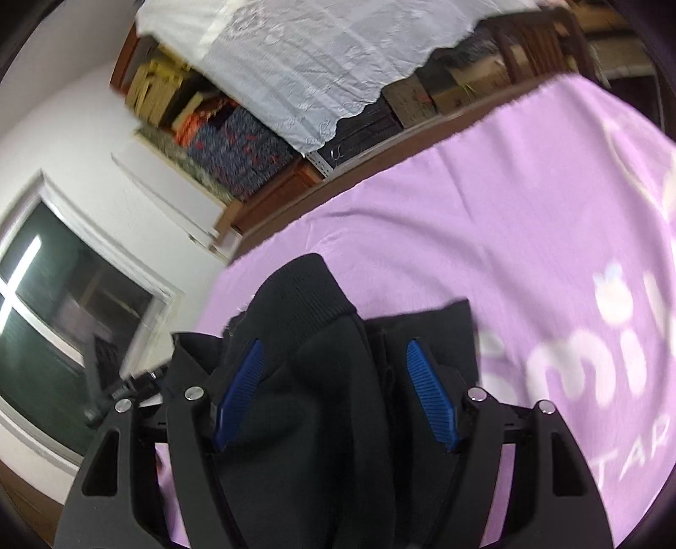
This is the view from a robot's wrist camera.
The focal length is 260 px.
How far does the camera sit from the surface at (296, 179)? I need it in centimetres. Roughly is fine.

113cm.

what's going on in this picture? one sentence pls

A black gripper with blue pads is positioned at a piece of black clothing lying on a purple printed cloth in a cluttered room.

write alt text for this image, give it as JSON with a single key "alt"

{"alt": "Tilted view of a gripper with blue ridged pads over a black garment on a purple printed sheet, with a window and stacked items behind"}

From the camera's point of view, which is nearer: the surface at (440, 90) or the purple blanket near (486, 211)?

The purple blanket near (486, 211).

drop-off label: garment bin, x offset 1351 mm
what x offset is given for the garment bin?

1351 mm

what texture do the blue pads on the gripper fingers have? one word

Ridged

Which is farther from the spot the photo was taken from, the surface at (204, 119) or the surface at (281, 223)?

The surface at (204, 119).

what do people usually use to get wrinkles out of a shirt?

A clothes iron

